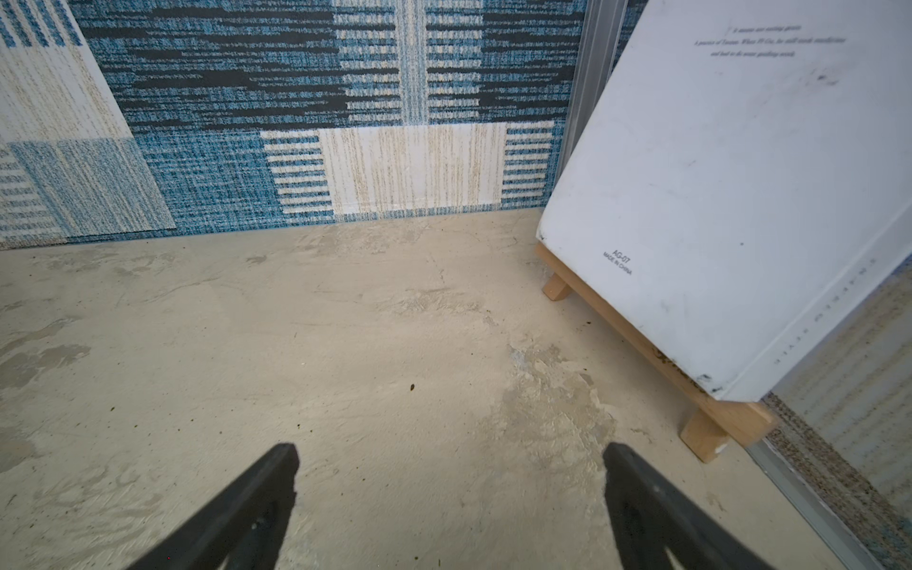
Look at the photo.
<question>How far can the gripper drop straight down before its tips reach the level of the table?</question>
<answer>10.7 cm</answer>
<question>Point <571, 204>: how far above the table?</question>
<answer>10.1 cm</answer>
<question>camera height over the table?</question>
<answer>20.4 cm</answer>
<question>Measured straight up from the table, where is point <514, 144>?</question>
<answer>8.3 cm</answer>
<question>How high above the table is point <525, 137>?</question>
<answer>9.2 cm</answer>
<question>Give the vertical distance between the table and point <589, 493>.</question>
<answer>0.0 cm</answer>
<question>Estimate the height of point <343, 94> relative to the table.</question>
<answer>14.4 cm</answer>
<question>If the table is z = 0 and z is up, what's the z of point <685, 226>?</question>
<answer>12.4 cm</answer>
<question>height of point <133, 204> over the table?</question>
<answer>3.0 cm</answer>
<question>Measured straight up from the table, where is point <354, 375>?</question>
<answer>0.0 cm</answer>
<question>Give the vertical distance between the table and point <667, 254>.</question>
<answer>10.8 cm</answer>
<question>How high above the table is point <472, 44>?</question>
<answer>19.3 cm</answer>
